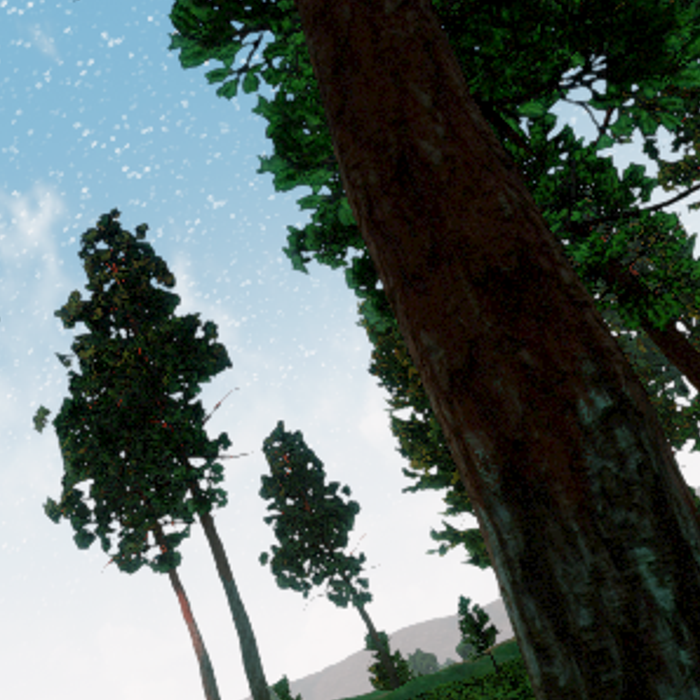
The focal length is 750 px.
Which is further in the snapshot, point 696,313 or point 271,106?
point 696,313

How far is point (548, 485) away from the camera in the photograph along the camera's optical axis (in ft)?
5.52

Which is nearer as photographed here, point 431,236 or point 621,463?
point 621,463

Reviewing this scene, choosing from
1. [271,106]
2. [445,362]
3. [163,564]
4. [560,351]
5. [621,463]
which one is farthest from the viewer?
[163,564]

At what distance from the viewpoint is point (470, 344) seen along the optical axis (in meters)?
1.87

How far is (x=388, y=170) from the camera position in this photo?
2.13 m

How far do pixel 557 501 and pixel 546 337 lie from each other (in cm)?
38

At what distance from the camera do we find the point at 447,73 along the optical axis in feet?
7.50

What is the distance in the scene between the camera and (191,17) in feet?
15.4

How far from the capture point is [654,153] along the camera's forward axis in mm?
50791

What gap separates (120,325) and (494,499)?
141ft

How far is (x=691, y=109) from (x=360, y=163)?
160 ft

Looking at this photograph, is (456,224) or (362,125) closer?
(456,224)

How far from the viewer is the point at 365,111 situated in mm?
2239

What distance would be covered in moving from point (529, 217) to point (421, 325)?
411mm

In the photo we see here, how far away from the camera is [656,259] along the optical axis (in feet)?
45.5

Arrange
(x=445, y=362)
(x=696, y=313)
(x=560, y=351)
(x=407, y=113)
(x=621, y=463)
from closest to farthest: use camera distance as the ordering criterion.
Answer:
(x=621, y=463), (x=560, y=351), (x=445, y=362), (x=407, y=113), (x=696, y=313)

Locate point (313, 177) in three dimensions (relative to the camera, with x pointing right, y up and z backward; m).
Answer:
(-0.24, 1.08, -4.67)

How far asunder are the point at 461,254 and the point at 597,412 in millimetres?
503

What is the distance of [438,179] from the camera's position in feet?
6.67

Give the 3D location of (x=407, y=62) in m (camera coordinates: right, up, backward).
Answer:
(0.16, 0.86, -2.26)

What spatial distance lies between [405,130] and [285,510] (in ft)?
189

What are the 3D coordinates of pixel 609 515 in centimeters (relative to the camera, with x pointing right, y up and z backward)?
(53, -34, -161)
